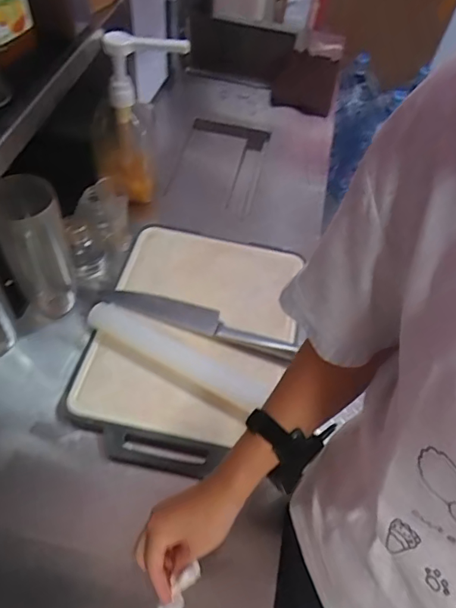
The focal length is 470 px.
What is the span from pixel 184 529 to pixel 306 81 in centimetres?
109.3

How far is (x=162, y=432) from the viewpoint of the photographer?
2.042 feet

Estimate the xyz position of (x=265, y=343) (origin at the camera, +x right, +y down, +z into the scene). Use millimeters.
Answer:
(57, 60, 696)

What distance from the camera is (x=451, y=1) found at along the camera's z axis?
1.72m

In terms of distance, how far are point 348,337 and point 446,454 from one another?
139 mm

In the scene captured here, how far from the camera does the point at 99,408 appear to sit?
625 millimetres

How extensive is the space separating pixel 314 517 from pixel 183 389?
0.25 m

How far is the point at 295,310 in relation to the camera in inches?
16.78

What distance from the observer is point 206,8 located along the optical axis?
131.9 cm

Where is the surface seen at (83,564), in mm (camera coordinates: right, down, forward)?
(-296, 535, 957)

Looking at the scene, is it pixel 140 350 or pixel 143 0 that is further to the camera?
pixel 143 0

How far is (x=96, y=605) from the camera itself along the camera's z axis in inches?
37.61

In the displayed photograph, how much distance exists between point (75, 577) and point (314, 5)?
1.58 metres

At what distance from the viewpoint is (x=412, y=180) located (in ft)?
0.83

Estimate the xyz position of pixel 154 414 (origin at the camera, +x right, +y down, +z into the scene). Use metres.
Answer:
(-0.099, 0.148, 0.627)

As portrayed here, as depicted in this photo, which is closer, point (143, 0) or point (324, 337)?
point (324, 337)

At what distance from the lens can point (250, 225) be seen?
0.88 meters

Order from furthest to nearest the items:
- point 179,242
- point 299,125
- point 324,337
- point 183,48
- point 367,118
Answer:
point 367,118, point 299,125, point 179,242, point 183,48, point 324,337

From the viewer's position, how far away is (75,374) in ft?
2.19

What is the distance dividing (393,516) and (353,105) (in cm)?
180.3

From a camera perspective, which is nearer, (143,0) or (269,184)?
(143,0)

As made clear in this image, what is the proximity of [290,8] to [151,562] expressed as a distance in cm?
172.2

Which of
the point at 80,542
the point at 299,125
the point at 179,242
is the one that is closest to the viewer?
the point at 179,242
